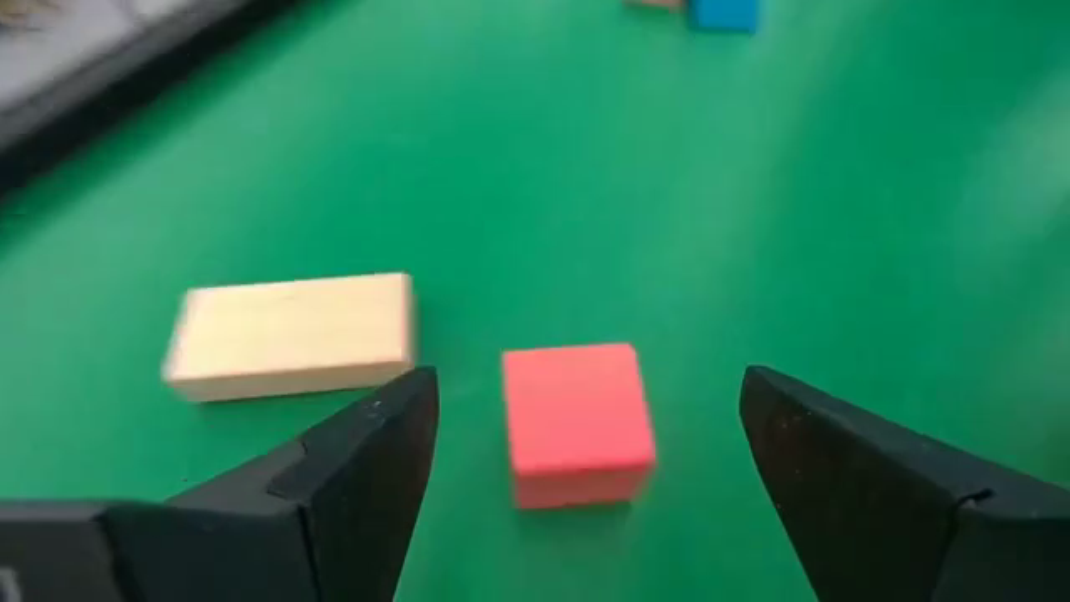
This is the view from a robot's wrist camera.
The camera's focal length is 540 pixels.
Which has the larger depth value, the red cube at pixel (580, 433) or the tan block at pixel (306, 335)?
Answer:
The tan block
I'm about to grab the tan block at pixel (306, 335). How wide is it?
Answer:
Roughly 31 millimetres
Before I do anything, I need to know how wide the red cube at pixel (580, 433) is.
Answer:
Roughly 31 millimetres
